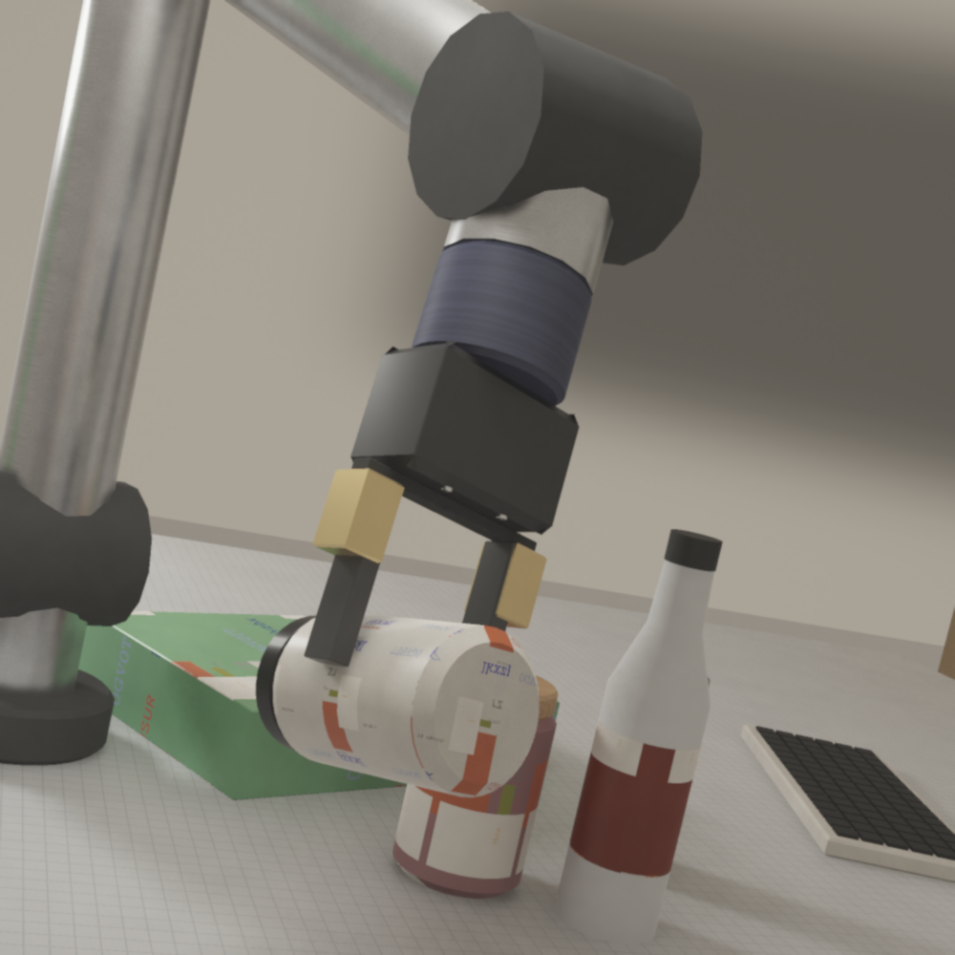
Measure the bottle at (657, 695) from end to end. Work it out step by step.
True span ≈ 23.4 cm
Edges: (599, 939), (697, 533)
Span in pixels = √((697 - 599)² + (939 - 533)²) = 418 px
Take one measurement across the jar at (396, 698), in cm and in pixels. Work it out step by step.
True span ≈ 6.6 cm
Edges: (378, 776), (416, 619)
Span in pixels = √((416 - 378)² + (776 - 619)²) = 162 px
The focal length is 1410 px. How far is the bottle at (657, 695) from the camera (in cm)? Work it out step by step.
Depth = focal length × true span / span in pixels = 1410 × 23.4 / 418 = 78.9 cm
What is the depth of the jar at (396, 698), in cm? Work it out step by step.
Depth = focal length × true span / span in pixels = 1410 × 6.6 / 162 = 57.4 cm
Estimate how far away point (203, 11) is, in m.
0.858
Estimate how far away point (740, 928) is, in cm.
85.2
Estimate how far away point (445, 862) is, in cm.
79.8
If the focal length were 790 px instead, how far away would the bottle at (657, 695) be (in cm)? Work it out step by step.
Depth = focal length × true span / span in pixels = 790 × 23.4 / 418 = 44.2 cm
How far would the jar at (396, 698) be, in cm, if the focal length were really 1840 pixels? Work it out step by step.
Depth = focal length × true span / span in pixels = 1840 × 6.6 / 162 = 75.0 cm
